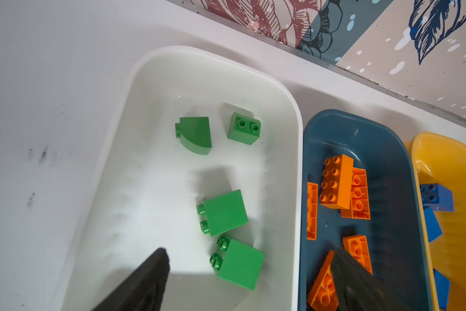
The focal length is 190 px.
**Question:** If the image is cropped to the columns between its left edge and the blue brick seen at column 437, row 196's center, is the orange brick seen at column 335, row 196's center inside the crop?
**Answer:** Yes

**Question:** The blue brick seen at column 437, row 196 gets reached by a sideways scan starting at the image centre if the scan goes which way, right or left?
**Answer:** Right

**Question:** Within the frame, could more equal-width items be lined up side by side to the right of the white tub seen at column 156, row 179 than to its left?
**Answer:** Yes

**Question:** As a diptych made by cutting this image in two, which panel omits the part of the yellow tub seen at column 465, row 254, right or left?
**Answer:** Left

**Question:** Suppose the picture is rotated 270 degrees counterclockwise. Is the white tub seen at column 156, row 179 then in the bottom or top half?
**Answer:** Top

